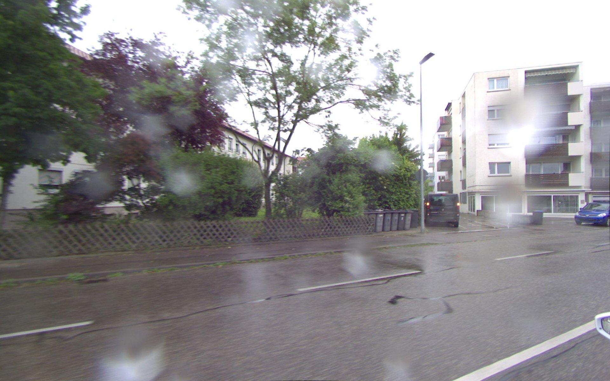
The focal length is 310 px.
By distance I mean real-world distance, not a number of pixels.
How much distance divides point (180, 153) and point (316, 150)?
7.09 meters

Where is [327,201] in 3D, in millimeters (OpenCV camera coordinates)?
(860, 351, 13144)

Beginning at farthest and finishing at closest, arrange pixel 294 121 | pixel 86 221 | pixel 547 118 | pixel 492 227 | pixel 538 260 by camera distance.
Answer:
pixel 547 118, pixel 492 227, pixel 294 121, pixel 86 221, pixel 538 260

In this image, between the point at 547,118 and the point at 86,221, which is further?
the point at 547,118

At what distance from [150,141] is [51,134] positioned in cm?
240

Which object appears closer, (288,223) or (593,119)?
(288,223)

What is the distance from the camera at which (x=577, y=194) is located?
97.3 feet

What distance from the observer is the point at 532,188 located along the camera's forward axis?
30611mm

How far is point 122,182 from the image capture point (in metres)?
9.43

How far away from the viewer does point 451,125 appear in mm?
40874

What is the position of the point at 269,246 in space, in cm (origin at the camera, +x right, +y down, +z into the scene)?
(-120, 167, 1002)

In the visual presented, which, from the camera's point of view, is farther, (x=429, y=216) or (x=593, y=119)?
(x=593, y=119)

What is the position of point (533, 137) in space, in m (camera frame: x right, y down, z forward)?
(22.95, -5.43, 31.67)

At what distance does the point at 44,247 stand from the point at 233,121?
20.7ft

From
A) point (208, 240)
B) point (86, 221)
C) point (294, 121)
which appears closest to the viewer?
point (86, 221)

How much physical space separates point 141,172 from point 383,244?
26.6ft

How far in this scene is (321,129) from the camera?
1324 centimetres

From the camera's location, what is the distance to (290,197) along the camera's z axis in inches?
473

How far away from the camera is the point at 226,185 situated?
1044 centimetres

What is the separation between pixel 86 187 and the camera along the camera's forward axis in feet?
29.7

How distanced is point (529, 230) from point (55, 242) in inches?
755

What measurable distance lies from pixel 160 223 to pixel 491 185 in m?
32.1

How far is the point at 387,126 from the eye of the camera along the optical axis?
11.9 metres
